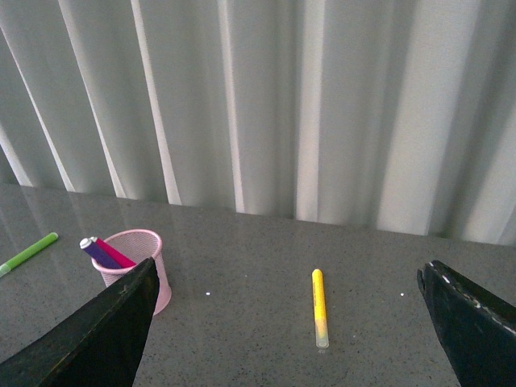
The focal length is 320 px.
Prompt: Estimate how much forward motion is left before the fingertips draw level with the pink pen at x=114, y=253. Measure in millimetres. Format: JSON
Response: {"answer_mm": 265}

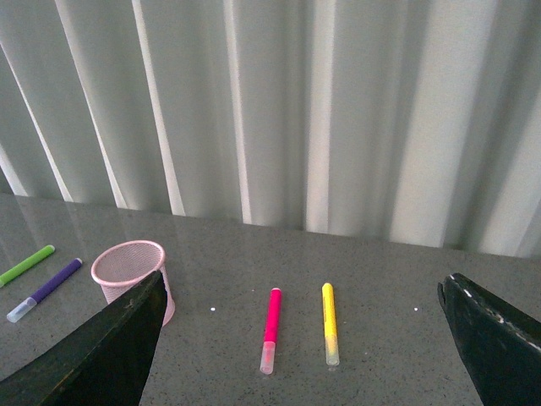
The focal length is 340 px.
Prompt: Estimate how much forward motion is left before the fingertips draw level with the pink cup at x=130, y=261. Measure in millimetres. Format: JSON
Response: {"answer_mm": 299}

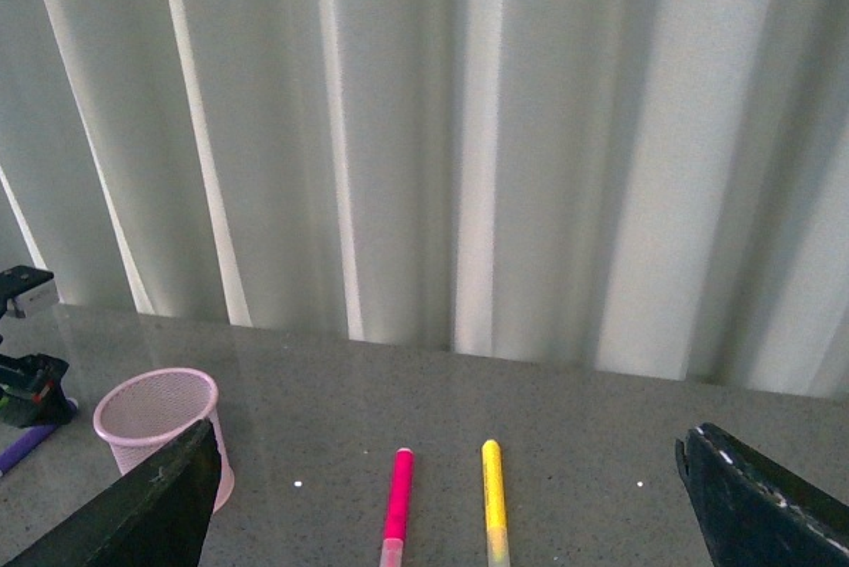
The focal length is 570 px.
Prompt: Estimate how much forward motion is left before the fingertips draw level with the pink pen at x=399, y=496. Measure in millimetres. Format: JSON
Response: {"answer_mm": 246}

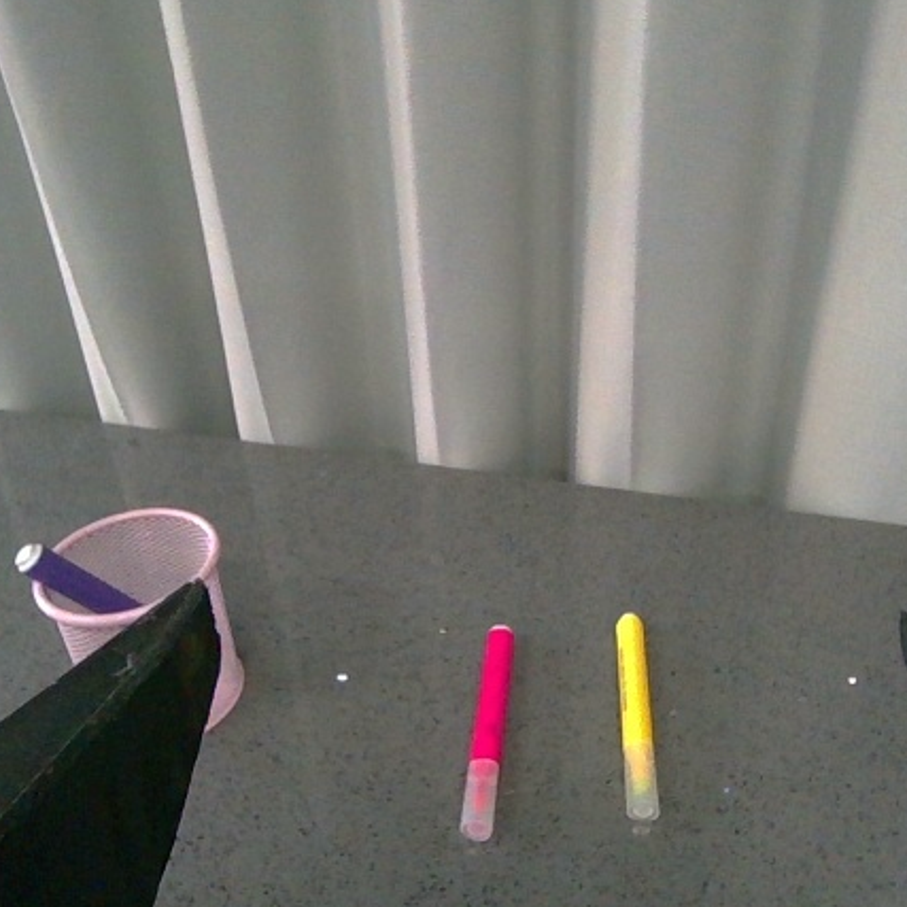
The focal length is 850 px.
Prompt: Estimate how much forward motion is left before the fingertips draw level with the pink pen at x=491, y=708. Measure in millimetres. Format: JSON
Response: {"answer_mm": 240}

